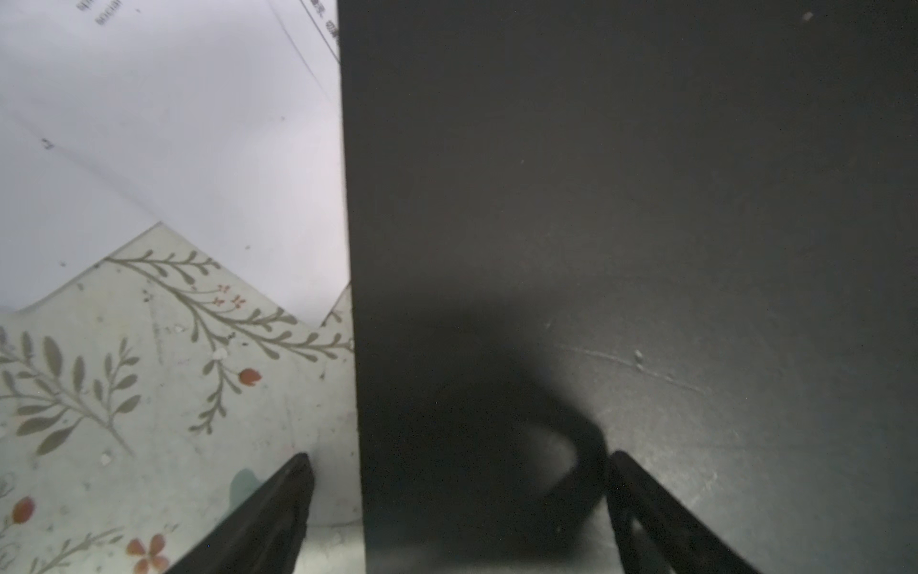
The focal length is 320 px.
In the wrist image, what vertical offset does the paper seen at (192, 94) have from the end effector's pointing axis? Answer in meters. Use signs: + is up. +0.093
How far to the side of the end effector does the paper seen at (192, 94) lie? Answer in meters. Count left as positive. +0.079
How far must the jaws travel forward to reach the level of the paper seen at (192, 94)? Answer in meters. 0.050
